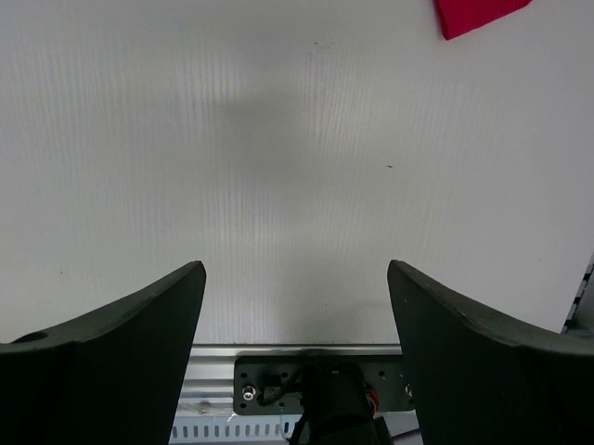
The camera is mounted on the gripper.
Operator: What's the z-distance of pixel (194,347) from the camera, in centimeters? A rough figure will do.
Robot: 35 cm.
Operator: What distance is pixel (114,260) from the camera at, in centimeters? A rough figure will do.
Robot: 31 cm.
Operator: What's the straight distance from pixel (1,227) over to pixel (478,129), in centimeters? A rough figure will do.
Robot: 39 cm.
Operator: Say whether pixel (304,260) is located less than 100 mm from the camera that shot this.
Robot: Nope.
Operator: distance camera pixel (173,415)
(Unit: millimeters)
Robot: 115 mm.
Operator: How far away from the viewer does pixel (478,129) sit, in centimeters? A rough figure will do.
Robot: 30 cm.
